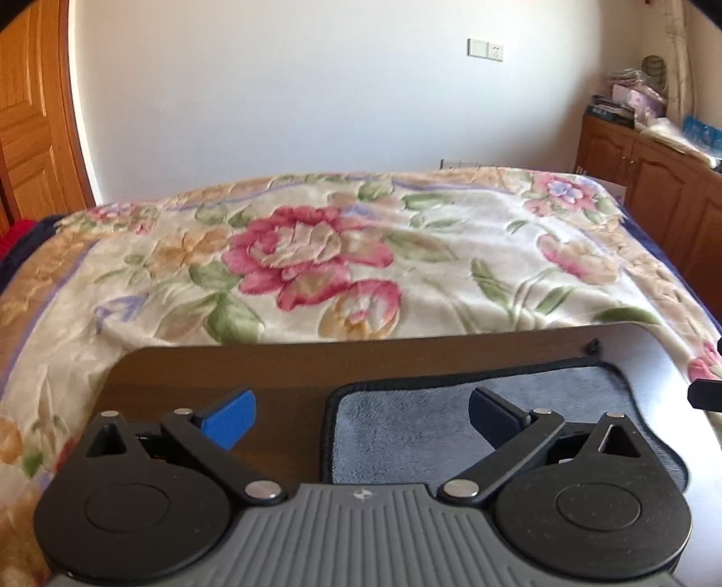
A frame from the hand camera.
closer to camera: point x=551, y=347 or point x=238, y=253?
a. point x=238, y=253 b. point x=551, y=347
b.
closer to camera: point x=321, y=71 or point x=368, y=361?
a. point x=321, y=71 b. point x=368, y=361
b.
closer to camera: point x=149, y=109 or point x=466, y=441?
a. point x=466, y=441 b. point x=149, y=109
a.
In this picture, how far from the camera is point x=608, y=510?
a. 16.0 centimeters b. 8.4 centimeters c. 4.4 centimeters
c.
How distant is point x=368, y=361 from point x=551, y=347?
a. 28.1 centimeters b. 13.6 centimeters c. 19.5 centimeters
c.
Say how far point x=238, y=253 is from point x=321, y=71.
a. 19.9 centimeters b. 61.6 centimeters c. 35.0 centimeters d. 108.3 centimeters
d.
